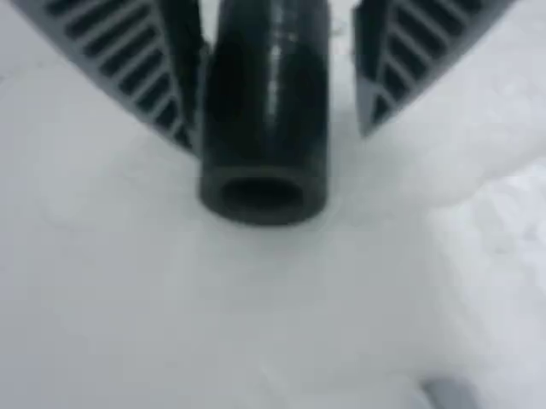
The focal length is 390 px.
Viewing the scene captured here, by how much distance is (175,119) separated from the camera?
83mm

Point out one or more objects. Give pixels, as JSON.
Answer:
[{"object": "black sleeve", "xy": [265, 112]}]
